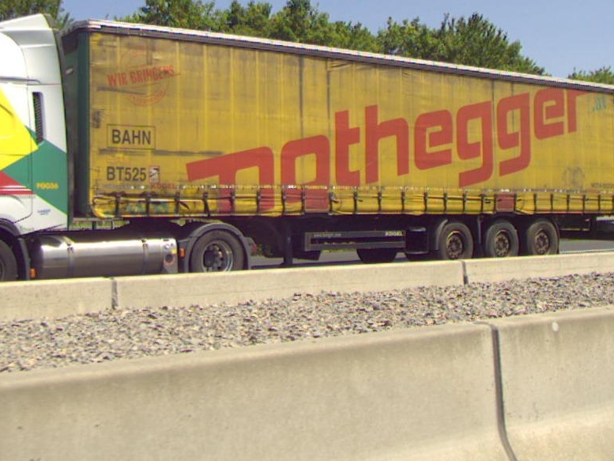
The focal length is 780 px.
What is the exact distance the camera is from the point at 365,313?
17.1 ft

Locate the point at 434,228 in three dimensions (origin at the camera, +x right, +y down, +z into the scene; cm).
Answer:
(243, -5, 1576)

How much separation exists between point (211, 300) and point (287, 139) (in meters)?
7.84

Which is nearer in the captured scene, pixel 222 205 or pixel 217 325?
pixel 217 325

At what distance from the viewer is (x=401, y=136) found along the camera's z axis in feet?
49.5

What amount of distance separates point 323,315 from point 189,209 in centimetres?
735

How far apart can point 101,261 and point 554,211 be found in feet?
38.5

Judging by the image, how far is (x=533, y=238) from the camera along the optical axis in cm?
1778

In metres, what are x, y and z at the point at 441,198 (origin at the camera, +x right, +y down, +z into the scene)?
(2.58, -0.62, 15.74)

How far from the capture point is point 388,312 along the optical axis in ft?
17.6

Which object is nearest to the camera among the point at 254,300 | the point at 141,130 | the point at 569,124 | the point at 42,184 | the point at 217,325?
the point at 217,325

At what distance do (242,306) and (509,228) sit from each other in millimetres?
12987

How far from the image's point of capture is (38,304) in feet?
16.2

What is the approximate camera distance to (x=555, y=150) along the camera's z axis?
58.8 feet

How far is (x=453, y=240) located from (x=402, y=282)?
9.85 metres

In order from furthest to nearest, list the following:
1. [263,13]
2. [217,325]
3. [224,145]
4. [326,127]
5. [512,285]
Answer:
[263,13] > [326,127] > [224,145] > [512,285] > [217,325]

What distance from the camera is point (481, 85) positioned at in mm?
16431

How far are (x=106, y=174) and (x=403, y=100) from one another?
629 centimetres

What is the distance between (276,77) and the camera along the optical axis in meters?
13.0

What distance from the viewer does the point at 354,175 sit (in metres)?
14.3

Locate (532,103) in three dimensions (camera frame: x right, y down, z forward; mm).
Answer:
(4798, -2651, 17522)

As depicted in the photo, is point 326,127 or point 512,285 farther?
point 326,127

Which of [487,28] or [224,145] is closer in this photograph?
[224,145]
